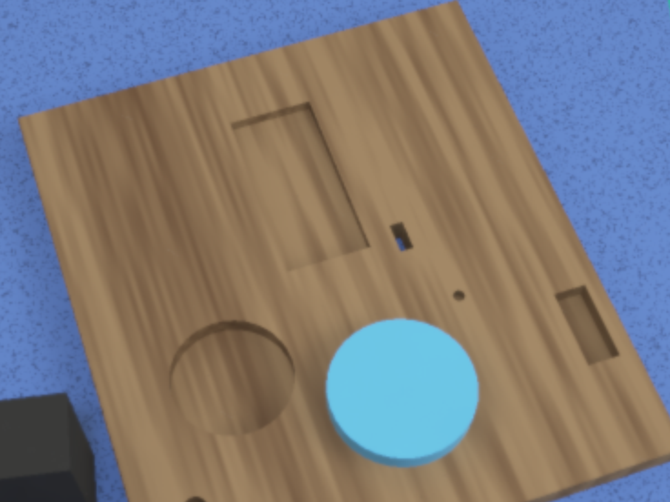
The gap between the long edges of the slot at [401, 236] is 5 mm.
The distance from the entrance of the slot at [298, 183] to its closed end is 5 mm.
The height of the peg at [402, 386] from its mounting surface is 9 mm.
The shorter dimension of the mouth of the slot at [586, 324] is 12 mm.
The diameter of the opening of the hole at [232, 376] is 43 mm.
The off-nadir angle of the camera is 30 degrees.
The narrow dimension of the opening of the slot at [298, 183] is 32 mm.
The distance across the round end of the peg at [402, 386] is 51 mm.
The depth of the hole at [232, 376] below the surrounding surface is 8 mm.
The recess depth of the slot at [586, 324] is 7 mm.
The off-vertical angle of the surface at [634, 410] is 90 degrees.
